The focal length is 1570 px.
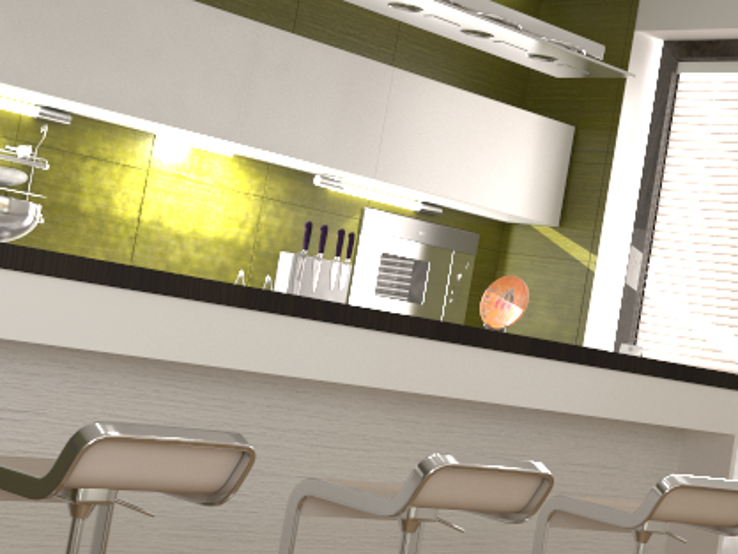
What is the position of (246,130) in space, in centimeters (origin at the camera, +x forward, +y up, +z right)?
(548, 51, -42)

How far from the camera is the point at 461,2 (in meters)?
4.45

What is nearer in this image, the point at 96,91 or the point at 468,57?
the point at 96,91

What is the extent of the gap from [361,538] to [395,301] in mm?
2252

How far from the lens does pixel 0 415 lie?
3.54 meters

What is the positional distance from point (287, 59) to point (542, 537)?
7.18ft

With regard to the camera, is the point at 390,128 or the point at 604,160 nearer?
the point at 390,128

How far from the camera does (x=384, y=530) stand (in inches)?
171

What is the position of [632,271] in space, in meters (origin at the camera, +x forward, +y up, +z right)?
(6.47, 0.02, 1.10)

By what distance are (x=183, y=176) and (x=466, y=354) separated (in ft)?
6.19

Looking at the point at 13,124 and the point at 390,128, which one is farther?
the point at 390,128

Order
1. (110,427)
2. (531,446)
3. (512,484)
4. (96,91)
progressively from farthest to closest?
(96,91)
(531,446)
(512,484)
(110,427)

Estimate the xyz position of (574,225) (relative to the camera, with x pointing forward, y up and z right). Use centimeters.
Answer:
(654, 22, 86)

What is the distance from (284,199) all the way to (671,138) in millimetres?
1666

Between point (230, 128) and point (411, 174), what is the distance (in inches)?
34.0

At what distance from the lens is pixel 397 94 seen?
592cm

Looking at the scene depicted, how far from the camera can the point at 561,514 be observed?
13.6 ft

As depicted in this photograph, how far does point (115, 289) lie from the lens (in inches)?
136

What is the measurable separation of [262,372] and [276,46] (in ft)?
6.78

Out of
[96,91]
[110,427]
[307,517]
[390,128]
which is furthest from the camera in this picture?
[390,128]

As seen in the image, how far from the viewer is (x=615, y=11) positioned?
6.54 meters

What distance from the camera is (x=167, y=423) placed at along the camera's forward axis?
383cm

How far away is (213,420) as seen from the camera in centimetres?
392
